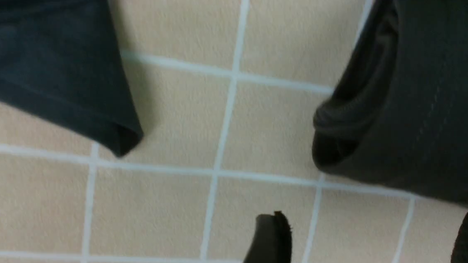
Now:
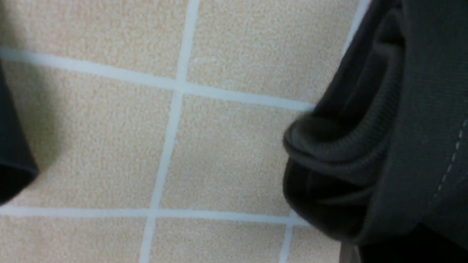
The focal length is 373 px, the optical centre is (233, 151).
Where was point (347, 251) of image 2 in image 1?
on the gripper
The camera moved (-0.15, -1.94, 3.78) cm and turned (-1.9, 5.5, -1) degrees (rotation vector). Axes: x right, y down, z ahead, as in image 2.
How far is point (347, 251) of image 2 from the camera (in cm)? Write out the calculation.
Same point in image 1: it moves with the camera, so can't triangulate
Depth: about 11.0 cm
